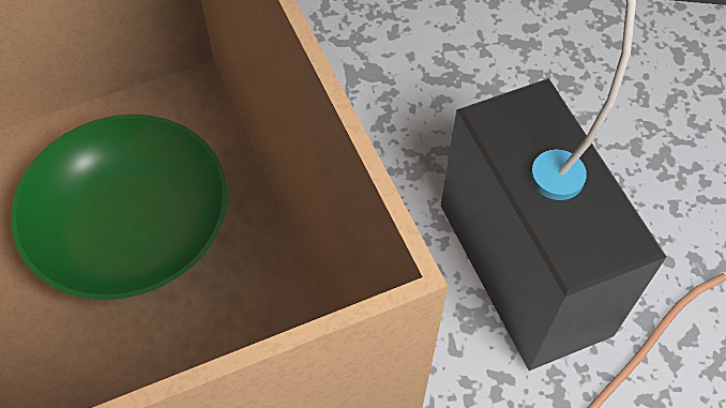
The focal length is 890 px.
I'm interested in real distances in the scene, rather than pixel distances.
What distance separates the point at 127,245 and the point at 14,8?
14.5 cm

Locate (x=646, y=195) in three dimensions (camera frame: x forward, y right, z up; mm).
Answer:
(541, 172, 5)

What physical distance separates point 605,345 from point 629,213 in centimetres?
10.4

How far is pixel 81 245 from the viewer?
1.681ft

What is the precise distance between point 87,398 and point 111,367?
0.067 feet

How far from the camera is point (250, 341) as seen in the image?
487 millimetres

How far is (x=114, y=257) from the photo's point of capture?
509mm

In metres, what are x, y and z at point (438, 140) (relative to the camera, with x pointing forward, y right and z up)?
(0.560, 0.048, 0.040)

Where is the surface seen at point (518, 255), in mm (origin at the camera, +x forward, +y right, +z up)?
(436, 76, -25)

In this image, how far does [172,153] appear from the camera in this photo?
21.07 inches

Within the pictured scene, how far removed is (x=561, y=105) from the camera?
45.0cm

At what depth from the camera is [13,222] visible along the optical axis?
0.495 meters

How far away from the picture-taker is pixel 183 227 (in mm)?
519

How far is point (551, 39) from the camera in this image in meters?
0.603

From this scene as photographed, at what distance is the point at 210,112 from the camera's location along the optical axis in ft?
1.858
